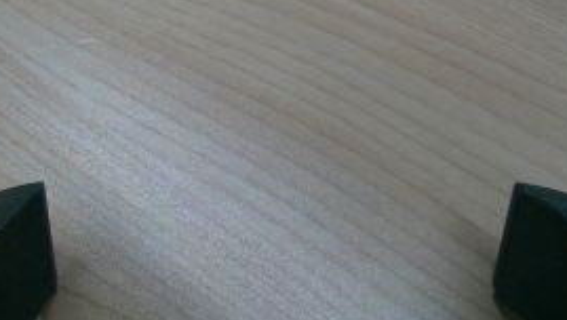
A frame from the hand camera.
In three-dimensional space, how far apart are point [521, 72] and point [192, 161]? 90 mm.
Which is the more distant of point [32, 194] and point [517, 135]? Point [517, 135].
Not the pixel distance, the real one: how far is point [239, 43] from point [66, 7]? 52 mm.
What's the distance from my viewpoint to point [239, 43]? 125 mm.
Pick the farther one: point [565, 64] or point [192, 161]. Point [565, 64].
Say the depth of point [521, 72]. 128 mm.
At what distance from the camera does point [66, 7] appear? 127 mm.
